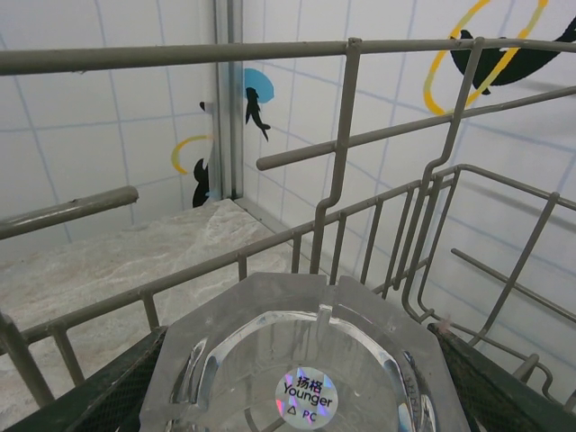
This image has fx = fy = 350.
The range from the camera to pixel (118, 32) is 40 centimeters.
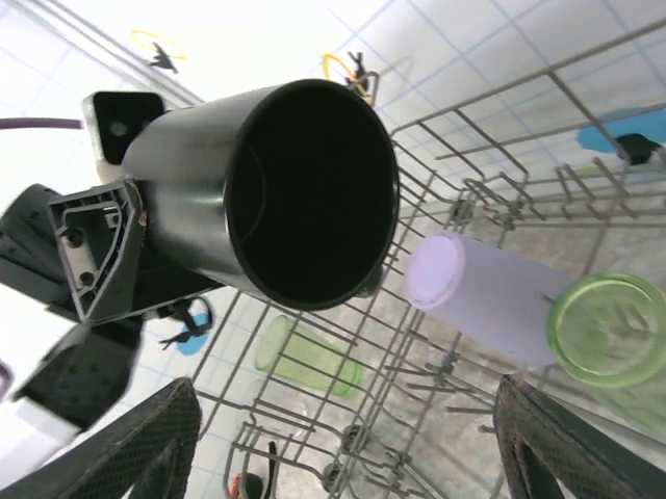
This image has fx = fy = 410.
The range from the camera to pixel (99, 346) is 28 centimeters.
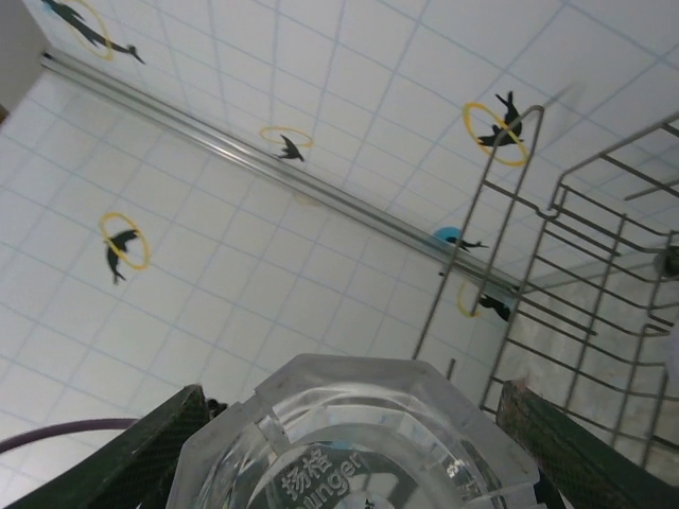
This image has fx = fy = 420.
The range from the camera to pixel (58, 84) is 73 centimeters.
